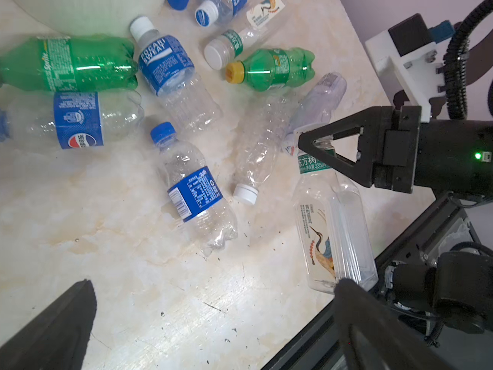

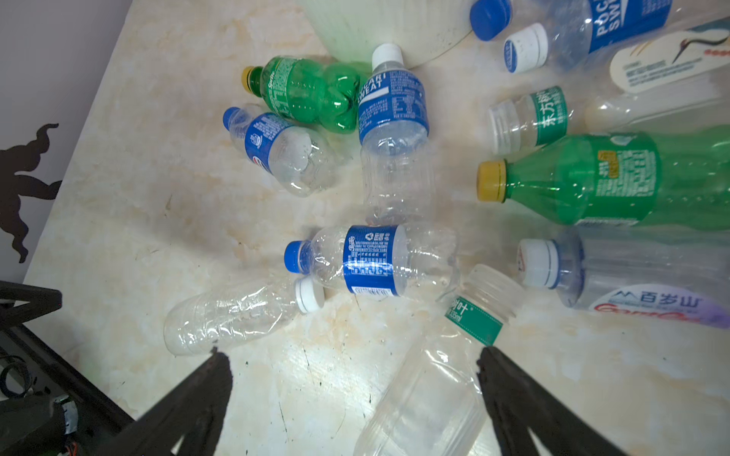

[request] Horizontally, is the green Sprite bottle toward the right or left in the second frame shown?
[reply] Right.
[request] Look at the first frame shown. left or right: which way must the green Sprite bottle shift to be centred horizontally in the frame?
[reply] Right.
